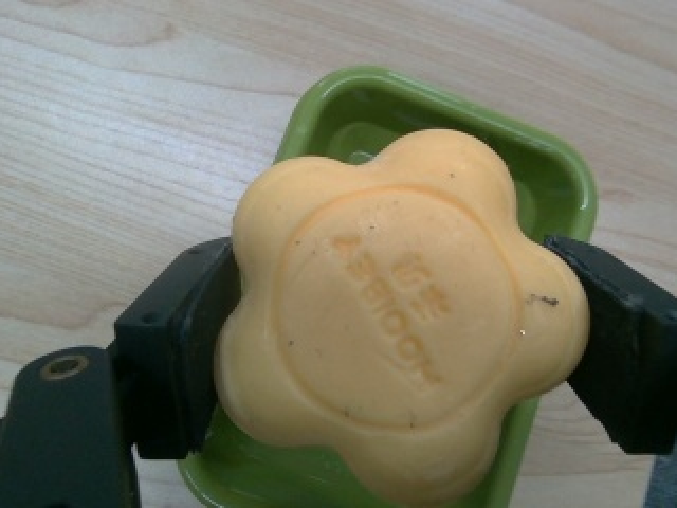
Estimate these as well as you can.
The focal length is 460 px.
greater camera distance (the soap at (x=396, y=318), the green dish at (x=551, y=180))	The green dish.
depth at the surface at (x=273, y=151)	16 cm.
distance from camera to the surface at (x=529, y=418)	13 cm.
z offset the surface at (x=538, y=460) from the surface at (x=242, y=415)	8 cm.
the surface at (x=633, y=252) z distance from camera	16 cm.
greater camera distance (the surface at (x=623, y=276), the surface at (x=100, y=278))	The surface at (x=100, y=278).
